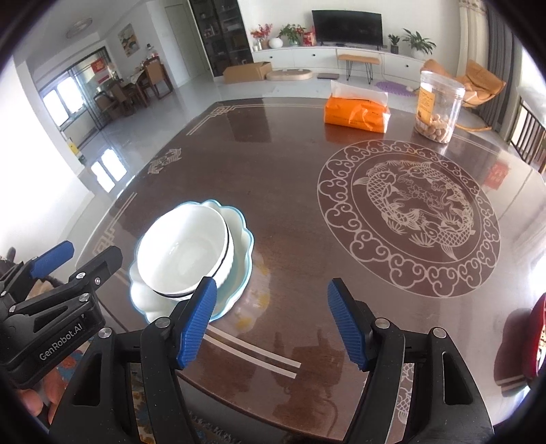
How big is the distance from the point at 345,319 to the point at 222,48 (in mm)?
3581

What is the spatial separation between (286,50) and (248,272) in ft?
9.782

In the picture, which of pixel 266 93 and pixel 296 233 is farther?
pixel 266 93

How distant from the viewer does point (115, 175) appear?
1736 millimetres

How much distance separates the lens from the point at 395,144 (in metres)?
0.363

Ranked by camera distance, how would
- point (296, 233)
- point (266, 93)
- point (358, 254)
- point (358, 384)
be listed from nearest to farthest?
point (358, 384), point (358, 254), point (296, 233), point (266, 93)

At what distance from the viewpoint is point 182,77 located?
3.252m

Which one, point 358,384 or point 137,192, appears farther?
point 137,192

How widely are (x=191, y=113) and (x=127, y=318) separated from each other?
2.524 metres

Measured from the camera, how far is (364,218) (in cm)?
27.9

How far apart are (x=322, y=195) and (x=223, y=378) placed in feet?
0.949

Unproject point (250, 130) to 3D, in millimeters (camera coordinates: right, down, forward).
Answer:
(-48, -236, 477)

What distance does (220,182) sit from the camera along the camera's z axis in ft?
1.245

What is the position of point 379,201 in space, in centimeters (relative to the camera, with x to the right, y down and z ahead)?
(16.8, -3.9, 29.1)

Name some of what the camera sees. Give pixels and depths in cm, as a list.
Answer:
- orange tissue pack (357,111): 38.3 cm

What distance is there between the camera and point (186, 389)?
7.27 inches

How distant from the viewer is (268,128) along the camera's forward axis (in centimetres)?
46.9

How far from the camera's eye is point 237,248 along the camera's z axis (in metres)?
0.239
